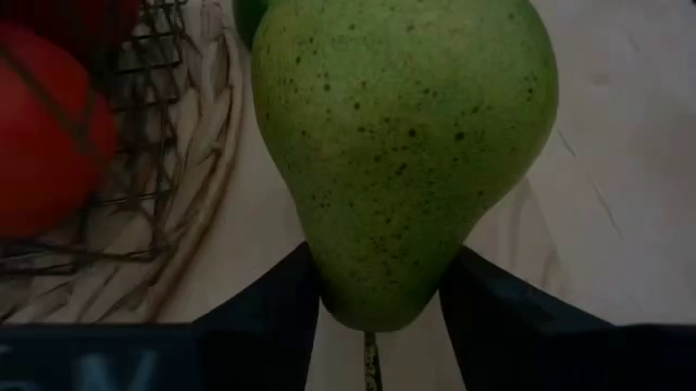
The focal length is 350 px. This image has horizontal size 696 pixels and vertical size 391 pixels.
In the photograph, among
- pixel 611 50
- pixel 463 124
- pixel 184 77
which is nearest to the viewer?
pixel 463 124

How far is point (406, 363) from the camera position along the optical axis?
0.13 m

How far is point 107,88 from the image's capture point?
0.17 meters

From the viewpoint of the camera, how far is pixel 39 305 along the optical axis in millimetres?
130

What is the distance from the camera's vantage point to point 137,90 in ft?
0.57

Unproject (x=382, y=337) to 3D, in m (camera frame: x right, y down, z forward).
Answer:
(0.012, 0.052, 0.131)

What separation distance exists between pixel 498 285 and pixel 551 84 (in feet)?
0.14

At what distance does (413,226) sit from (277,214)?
94mm

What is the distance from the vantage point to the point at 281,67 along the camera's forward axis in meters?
0.06

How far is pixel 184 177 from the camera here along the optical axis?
0.510ft

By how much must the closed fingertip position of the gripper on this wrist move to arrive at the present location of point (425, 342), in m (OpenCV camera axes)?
(0.018, 0.034, 0.020)

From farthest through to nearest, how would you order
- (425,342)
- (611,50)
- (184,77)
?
(611,50) → (184,77) → (425,342)

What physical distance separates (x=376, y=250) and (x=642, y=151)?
169 mm

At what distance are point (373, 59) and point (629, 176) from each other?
16.8 cm

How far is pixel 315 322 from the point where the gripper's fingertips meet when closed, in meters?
0.03

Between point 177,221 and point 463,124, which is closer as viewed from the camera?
point 463,124

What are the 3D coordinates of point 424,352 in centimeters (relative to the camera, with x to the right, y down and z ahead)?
(2.7, 5.6, 12.8)

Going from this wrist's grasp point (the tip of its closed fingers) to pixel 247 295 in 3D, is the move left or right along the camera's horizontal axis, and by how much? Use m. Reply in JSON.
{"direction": "left", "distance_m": 0.030}

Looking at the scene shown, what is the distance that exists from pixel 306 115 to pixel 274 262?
0.10 m

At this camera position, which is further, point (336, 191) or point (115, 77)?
point (115, 77)

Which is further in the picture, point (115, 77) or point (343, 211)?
point (115, 77)

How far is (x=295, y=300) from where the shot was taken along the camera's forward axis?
0.07m

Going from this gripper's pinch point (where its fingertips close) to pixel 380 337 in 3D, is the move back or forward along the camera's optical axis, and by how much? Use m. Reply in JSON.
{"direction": "forward", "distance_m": 0.021}

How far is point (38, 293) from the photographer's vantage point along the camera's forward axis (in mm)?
132

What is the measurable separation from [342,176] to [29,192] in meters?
0.10

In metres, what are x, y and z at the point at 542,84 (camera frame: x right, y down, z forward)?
(0.034, -0.020, 0.062)

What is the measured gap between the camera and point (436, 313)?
0.14m
